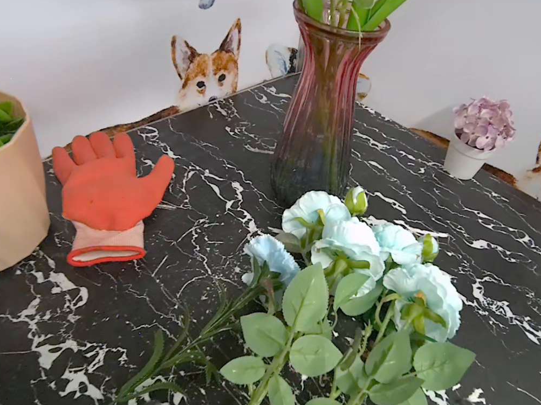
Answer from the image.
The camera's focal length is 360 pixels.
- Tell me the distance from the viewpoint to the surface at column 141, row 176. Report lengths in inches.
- 19in
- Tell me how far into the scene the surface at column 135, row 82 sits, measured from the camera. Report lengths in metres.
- 0.56m
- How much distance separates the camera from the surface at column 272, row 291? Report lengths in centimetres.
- 32cm
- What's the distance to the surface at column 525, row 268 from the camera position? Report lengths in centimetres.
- 43cm
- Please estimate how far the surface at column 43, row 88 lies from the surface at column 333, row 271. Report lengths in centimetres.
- 41cm
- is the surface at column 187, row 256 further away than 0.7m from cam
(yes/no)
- no
